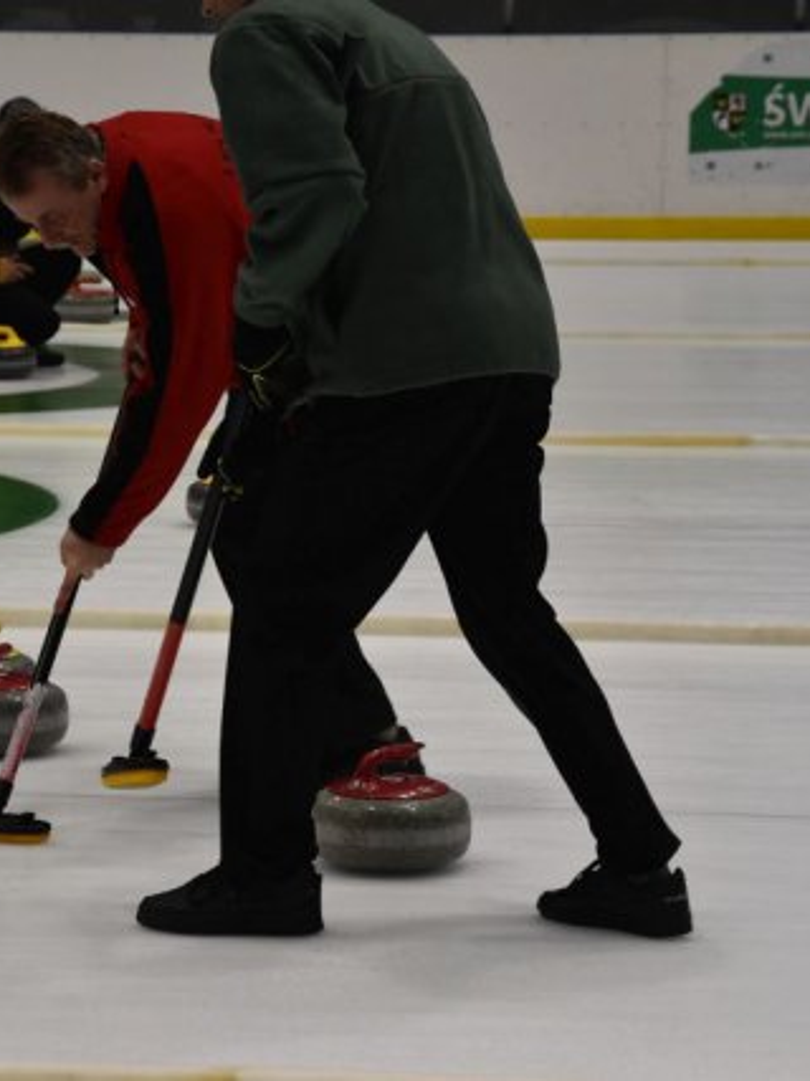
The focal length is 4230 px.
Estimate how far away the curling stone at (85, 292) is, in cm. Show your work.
Endpoints: (56, 306), (121, 306)
True span ≈ 29.8 cm
Apparent span = 121 - 56 = 65 px
Depth = focal length × true span / apparent span = 4230 × 29.8 / 65 = 1939.3 cm
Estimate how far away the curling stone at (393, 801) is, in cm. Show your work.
Endpoints: (313, 811), (471, 811)
True span ≈ 21.6 cm
Apparent span = 471 - 313 = 158 px
Depth = focal length × true span / apparent span = 4230 × 21.6 / 158 = 578.3 cm
